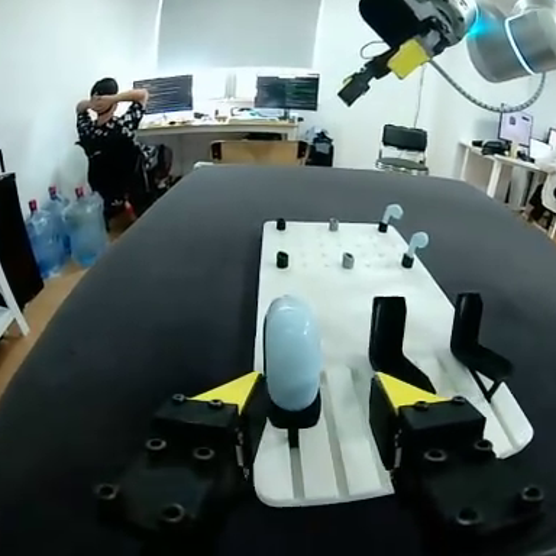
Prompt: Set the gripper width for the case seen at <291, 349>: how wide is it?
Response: 0.025 m

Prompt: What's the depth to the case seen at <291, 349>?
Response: 0.121 m

